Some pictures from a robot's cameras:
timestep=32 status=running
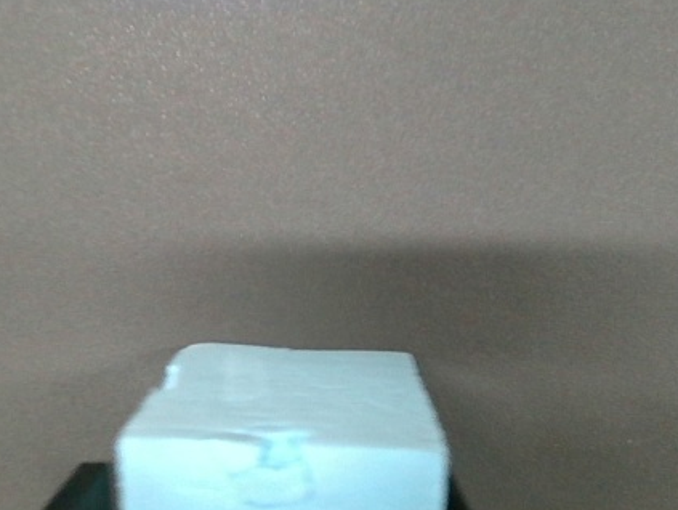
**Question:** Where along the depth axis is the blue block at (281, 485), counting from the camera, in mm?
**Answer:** Maybe 108 mm.

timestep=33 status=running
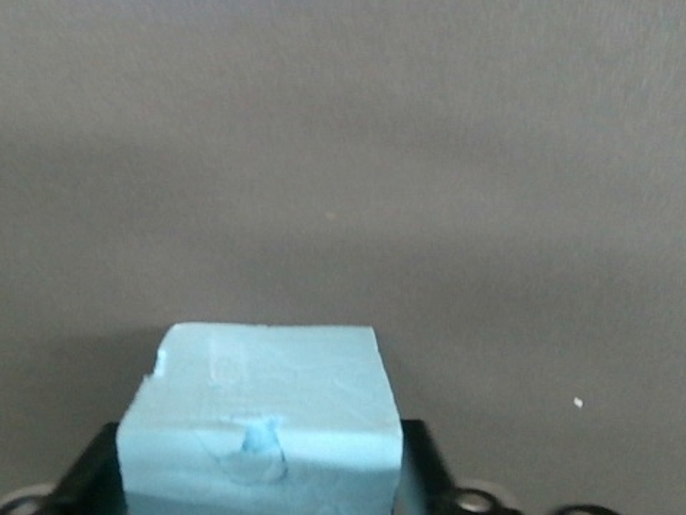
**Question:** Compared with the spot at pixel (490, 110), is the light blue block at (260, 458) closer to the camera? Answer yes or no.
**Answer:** Yes

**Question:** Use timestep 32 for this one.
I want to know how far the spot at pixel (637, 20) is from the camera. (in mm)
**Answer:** Estimated at 152 mm.

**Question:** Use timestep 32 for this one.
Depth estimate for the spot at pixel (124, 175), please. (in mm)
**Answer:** About 156 mm.

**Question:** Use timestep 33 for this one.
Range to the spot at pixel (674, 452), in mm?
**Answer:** Maybe 186 mm.

